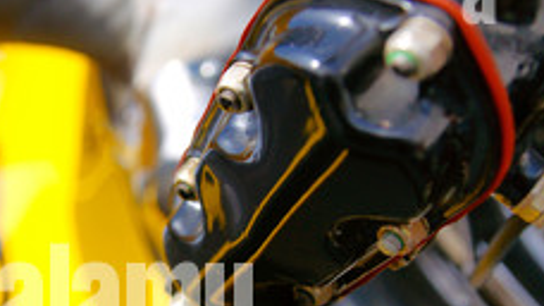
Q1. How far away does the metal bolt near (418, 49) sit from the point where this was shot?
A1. 68.6 cm

